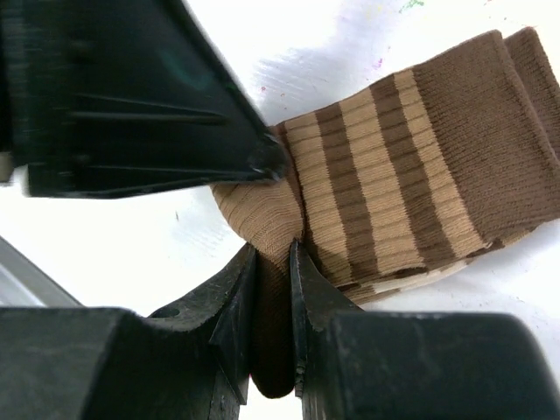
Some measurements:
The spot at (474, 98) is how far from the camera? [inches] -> 4.8 in
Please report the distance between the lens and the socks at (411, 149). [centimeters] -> 13.1 cm
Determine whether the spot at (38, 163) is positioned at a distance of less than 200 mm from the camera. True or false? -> true
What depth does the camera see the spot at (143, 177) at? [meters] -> 0.110 m
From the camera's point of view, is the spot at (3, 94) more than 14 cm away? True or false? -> false
